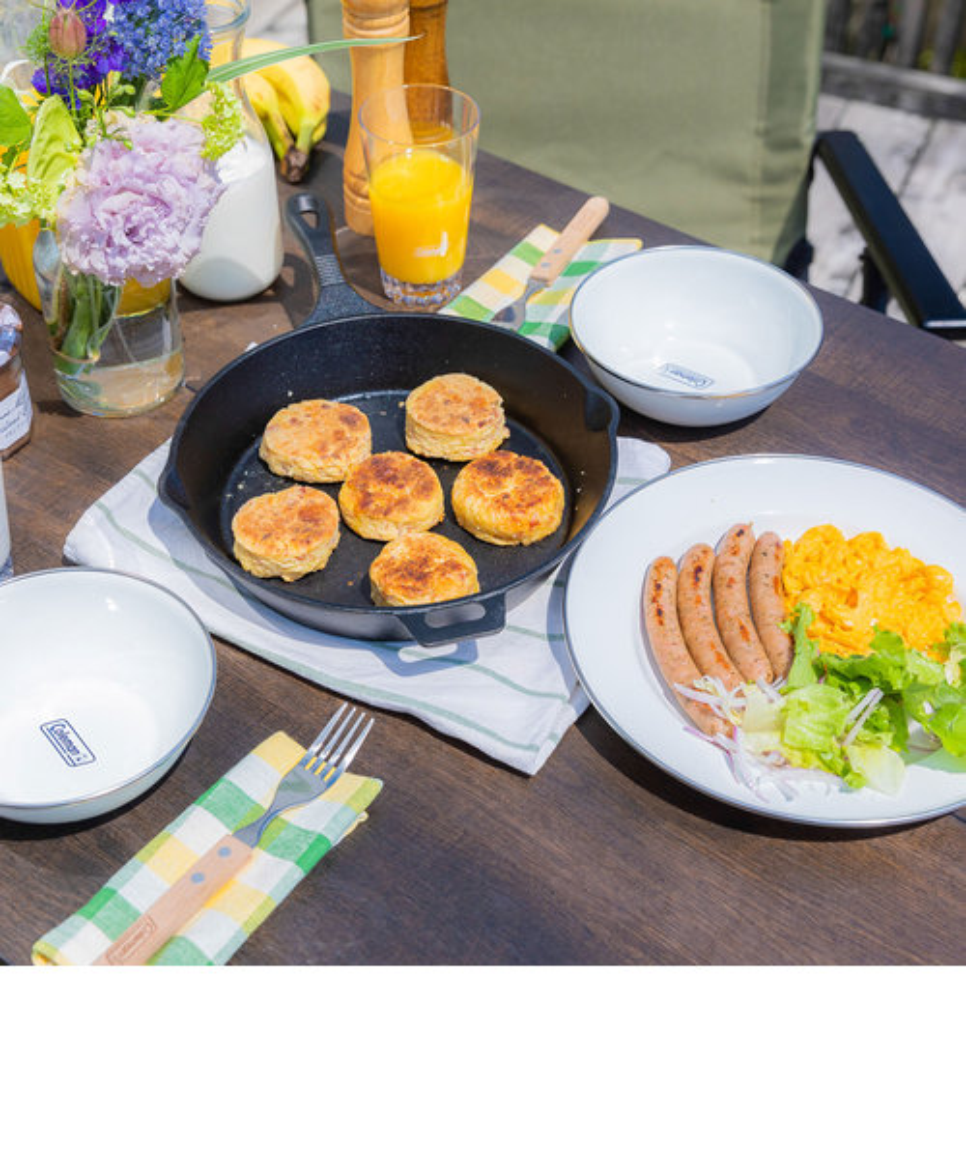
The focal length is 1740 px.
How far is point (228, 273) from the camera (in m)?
1.120
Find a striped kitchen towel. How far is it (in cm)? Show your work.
Pixel: (395, 677)
Edges: (70, 543), (580, 688)
Size in pixels = sqrt((580 - 70)^2 + (688 - 543)^2) = 530 px
Actual size ≈ 28.0 cm
Distance = focal length * actual size / size in pixels = 1740 * 28.0 / 530 = 91.9 cm
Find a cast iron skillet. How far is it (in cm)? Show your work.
Pixel: (379, 391)
Edges: (182, 422), (611, 472)
Size in pixels = sqrt((611 - 182)^2 + (472 - 422)^2) = 432 px
Actual size ≈ 25.4 cm
Distance = focal length * actual size / size in pixels = 1740 * 25.4 / 432 = 102.3 cm
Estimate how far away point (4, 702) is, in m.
0.883
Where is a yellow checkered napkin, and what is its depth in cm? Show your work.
Pixel: (196, 841)
Edges: (37, 964), (373, 779)
Size in pixels = sqrt((373 - 37)^2 + (964 - 779)^2) = 384 px
Actual size ≈ 18.2 cm
Distance = focal length * actual size / size in pixels = 1740 * 18.2 / 384 = 82.5 cm
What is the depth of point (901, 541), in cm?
96.5
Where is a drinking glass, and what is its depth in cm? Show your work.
Pixel: (420, 188)
Edges: (418, 85), (422, 304)
Size in pixels = sqrt((422 - 418)^2 + (304 - 85)^2) = 219 px
Actual size ≈ 14.1 cm
Distance = focal length * actual size / size in pixels = 1740 * 14.1 / 219 = 112.0 cm
